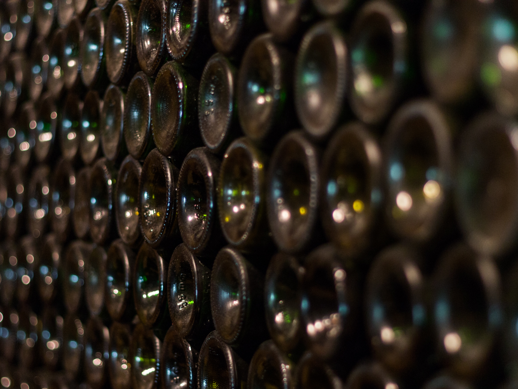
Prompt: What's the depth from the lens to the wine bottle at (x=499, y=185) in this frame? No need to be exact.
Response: Approximately 19 inches.

